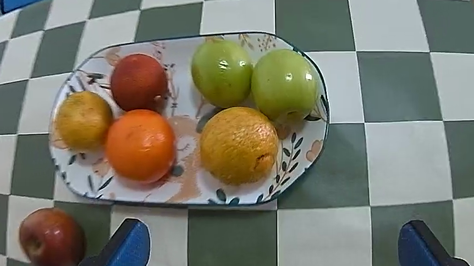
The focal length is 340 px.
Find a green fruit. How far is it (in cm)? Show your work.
Position in the image: (221, 67)
Edges: (217, 107), (225, 40)
Span in the image = √((225 − 217)² + (107 − 40)²) = 67 px
Physical span ≈ 5.7 cm
Distance = focal length × physical span ÷ span in the image = 340 × 5.7 ÷ 67 = 28.9 cm
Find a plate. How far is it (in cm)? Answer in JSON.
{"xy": [87, 174], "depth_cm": 29.7}
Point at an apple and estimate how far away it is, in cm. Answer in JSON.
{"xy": [50, 236], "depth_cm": 24.5}
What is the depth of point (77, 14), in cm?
38.1
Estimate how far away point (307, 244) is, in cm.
27.7
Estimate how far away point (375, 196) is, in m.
0.284
